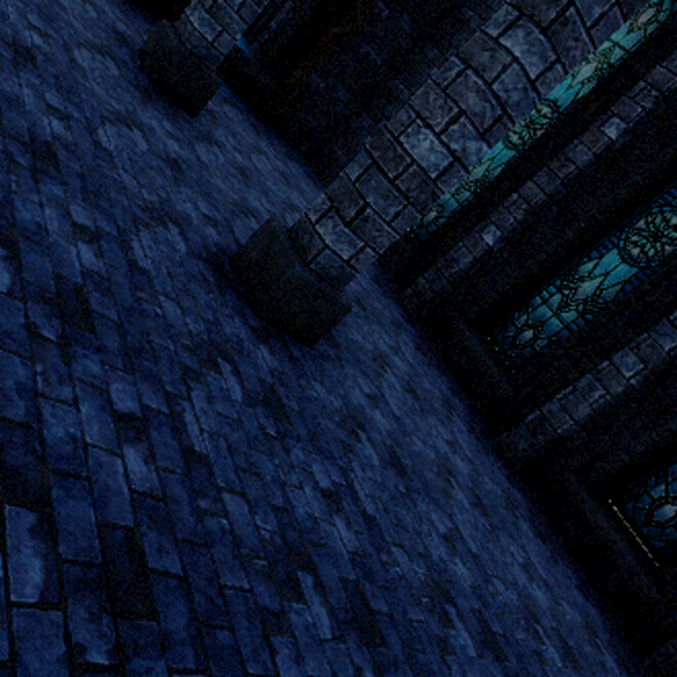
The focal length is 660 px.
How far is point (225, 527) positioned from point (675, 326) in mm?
6875

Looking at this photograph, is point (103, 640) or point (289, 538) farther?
point (289, 538)

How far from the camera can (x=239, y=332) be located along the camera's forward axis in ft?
15.1

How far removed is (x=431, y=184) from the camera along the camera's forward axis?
16.3 feet

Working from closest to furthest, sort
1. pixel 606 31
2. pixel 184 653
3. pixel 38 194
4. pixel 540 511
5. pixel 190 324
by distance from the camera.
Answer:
1. pixel 184 653
2. pixel 38 194
3. pixel 190 324
4. pixel 606 31
5. pixel 540 511

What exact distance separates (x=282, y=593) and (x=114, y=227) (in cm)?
257

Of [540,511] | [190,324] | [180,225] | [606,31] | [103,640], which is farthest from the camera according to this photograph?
[540,511]

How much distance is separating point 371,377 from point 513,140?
21.1 ft

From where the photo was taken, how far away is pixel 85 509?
2226 mm

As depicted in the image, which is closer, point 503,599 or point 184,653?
point 184,653

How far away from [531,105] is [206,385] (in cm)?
296

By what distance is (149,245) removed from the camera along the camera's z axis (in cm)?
441

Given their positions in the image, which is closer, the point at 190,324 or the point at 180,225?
the point at 190,324

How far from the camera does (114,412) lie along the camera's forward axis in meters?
2.78

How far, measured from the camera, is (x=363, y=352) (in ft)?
22.4

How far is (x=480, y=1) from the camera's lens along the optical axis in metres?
12.4

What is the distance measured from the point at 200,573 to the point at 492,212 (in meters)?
8.75

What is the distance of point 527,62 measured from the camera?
4.67 m

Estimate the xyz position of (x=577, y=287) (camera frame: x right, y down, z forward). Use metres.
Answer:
(3.18, -0.61, 9.63)

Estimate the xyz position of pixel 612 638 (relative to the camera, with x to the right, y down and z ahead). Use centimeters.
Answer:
(278, 309, 670)

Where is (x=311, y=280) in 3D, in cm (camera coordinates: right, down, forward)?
(-22, -40, 502)

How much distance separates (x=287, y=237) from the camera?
5.22 m

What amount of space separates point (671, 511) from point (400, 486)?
4.39 metres
